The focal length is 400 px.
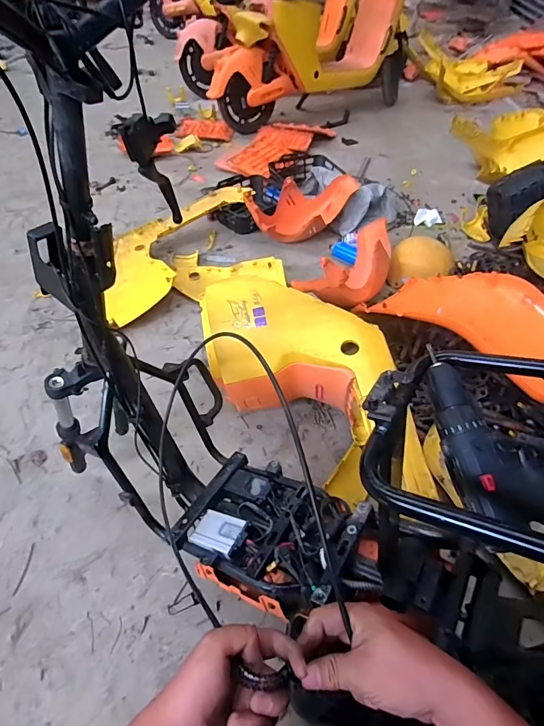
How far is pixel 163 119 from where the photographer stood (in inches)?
18.58

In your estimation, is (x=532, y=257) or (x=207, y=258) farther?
(x=207, y=258)

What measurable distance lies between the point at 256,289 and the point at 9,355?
80.4 cm

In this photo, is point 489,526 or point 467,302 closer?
point 489,526

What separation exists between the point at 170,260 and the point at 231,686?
4.761ft

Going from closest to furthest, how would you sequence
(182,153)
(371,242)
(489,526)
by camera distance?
(489,526)
(371,242)
(182,153)

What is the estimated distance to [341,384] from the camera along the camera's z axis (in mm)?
940

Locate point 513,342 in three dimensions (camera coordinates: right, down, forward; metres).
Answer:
(0.686, -0.057, 1.176)

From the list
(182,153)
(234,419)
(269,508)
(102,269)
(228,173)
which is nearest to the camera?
(102,269)

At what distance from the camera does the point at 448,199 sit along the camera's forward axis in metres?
1.96

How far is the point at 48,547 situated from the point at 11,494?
0.588 feet

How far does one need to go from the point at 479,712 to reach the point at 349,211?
1.66 meters

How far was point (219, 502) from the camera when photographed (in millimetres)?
813

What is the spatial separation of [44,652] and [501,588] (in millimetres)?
814

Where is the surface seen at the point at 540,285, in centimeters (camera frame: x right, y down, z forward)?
(82.8, -23.6, 128.3)

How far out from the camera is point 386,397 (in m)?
0.40

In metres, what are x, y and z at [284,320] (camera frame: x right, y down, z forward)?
(0.029, -0.100, 0.975)

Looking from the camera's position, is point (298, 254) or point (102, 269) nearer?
point (102, 269)

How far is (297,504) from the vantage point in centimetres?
72.1

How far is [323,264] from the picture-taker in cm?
148.4

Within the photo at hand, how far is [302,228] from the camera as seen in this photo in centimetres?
165.5

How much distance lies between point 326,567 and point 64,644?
55.4 centimetres

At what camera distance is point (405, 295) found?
1.25 meters
